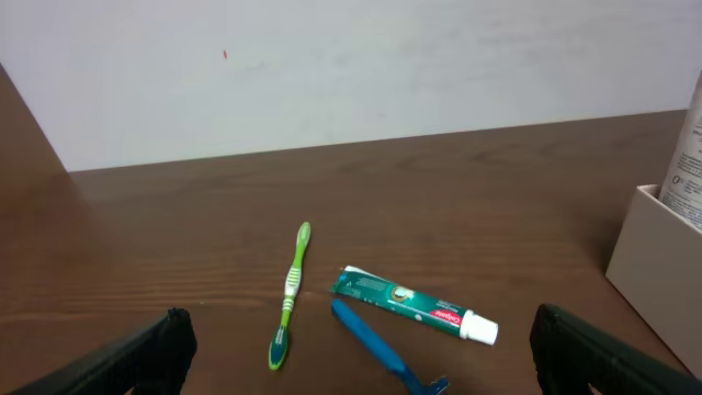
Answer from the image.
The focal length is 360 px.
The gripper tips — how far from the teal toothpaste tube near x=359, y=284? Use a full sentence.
Distance from the claw tips to the teal toothpaste tube near x=359, y=284 is estimated at 22.5cm.
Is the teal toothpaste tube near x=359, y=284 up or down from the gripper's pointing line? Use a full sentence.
In the gripper's own frame, the vertical direction toward the teal toothpaste tube near x=359, y=284 is down.
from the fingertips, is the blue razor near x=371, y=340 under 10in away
yes
